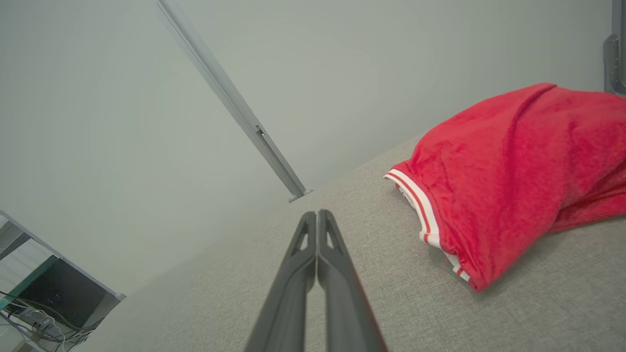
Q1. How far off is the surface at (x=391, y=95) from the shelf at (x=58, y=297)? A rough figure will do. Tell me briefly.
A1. Straight line: 241 cm.

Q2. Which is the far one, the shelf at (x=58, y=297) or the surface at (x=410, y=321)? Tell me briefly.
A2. The shelf at (x=58, y=297).

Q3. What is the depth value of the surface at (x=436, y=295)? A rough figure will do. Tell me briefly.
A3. 20 cm.

